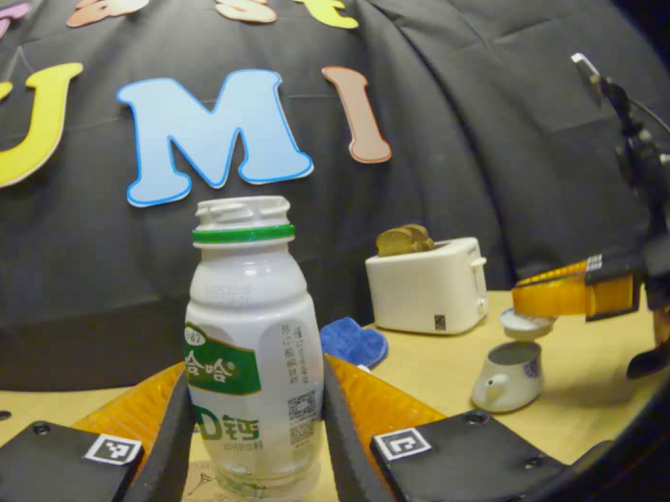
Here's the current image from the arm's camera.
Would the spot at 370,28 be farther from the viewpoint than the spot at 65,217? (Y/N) Y
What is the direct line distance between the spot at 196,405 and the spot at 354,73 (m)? approx. 0.910 m
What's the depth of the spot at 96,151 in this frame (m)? approx. 0.402 m
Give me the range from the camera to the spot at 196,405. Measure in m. approx. 0.105 m
